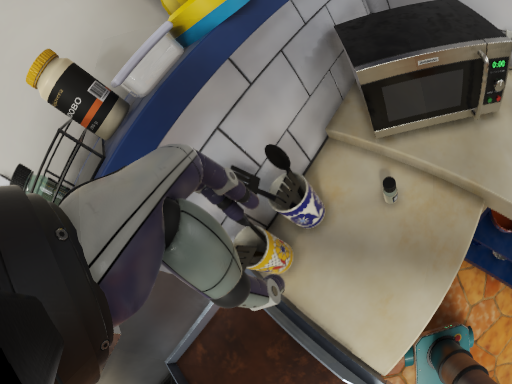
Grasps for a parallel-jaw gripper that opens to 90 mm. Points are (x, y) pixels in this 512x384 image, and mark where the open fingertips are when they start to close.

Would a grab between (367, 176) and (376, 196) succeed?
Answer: No

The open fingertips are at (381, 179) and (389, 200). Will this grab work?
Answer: Yes

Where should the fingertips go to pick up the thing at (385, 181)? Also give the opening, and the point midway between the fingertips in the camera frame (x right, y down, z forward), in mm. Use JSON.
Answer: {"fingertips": [[380, 189], [399, 186]], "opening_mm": 57, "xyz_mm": [370, -12, 549]}

